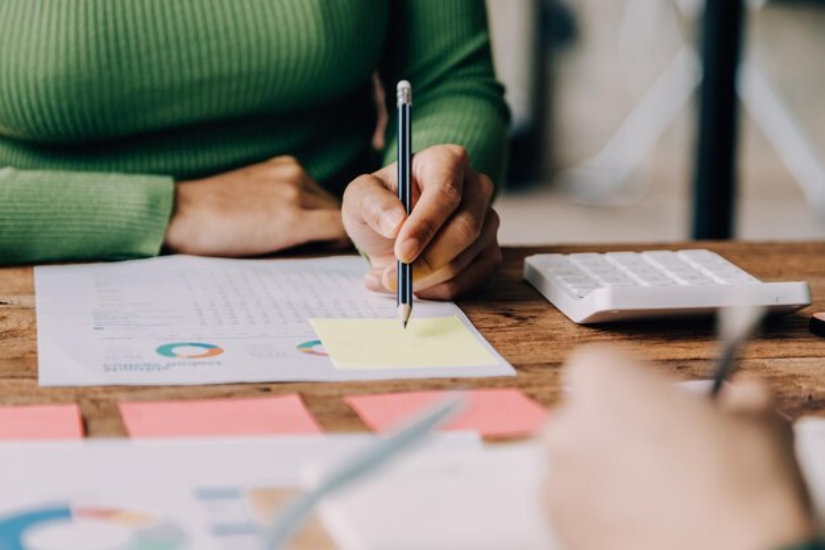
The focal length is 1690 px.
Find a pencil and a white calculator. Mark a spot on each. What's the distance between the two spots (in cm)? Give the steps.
Pencil: at (403, 191), depth ≈ 82.3 cm
White calculator: at (654, 284), depth ≈ 82.1 cm
Offset across the image ≈ 13.0 cm
Depth offset = 82.3 − 82.1 = 0.2 cm
Straight-line distance = √(offset across the image² + depth offset²) = √(13.0² + 0.2²) = 13.0 cm
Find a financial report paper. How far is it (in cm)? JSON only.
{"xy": [212, 323], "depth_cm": 78.2}
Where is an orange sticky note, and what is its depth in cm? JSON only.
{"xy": [219, 417], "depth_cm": 66.0}
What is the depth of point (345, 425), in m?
0.656
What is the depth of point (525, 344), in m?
0.769
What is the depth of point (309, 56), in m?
1.032
